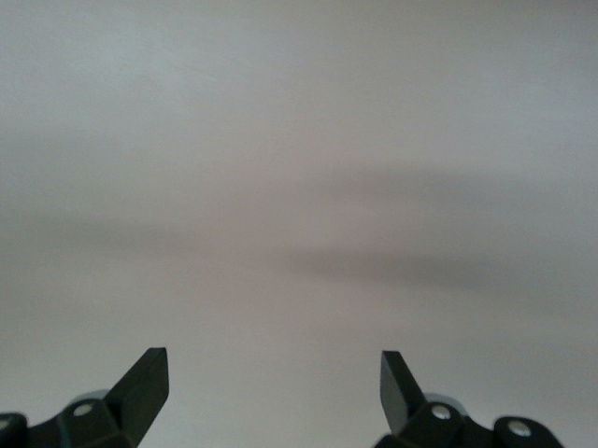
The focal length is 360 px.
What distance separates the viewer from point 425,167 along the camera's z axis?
39.5cm

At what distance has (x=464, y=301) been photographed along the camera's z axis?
0.441 meters

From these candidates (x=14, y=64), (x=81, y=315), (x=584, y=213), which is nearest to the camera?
(x=14, y=64)

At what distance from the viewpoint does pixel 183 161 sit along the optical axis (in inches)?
15.61

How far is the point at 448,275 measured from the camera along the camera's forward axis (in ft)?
1.416

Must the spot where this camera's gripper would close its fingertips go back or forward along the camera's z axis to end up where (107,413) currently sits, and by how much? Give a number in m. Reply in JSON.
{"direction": "back", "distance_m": 0.057}

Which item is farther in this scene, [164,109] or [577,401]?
[577,401]

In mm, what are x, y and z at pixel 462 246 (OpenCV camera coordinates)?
(188, 25, 421)

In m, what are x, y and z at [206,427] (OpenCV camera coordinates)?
(-0.132, 0.283, 0.501)

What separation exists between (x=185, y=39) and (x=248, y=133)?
110 mm

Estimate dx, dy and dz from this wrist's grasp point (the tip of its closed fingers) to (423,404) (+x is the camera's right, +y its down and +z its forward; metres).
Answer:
(0.048, -0.005, -0.054)

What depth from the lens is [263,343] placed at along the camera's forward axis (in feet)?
1.512

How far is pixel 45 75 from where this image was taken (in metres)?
0.373

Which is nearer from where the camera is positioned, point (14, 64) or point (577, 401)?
point (14, 64)

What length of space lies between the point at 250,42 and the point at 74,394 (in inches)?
19.76

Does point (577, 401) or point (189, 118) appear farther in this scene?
point (577, 401)

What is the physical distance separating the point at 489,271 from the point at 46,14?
0.551 m

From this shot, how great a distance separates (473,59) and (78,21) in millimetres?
398

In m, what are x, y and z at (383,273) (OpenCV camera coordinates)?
(0.098, 0.058, 0.432)

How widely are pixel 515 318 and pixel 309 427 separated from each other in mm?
308

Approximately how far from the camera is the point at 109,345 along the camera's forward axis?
0.464m

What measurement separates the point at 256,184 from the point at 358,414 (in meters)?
0.343

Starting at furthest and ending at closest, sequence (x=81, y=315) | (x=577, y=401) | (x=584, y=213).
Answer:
(x=577, y=401)
(x=81, y=315)
(x=584, y=213)

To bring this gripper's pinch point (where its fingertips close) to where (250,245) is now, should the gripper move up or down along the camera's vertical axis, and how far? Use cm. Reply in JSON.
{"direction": "up", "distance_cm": 3.6}

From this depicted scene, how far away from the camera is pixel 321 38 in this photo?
35.8 centimetres

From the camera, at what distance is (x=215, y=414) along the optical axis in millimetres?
495

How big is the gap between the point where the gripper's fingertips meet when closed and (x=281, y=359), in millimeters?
325
